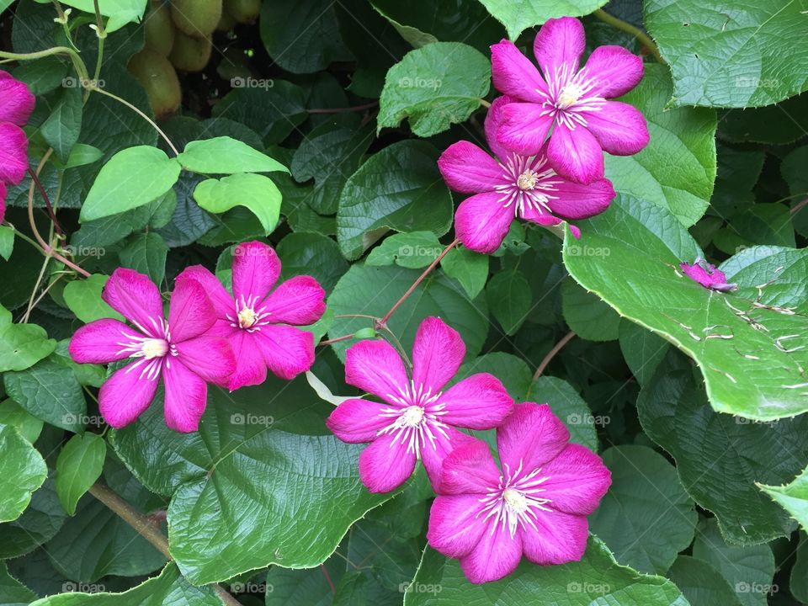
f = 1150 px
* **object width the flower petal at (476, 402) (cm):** 3.3
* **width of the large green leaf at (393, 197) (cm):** 8.9
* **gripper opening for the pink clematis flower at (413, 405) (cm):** 9.3
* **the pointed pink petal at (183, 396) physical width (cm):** 2.6
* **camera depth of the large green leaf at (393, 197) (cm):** 84.8
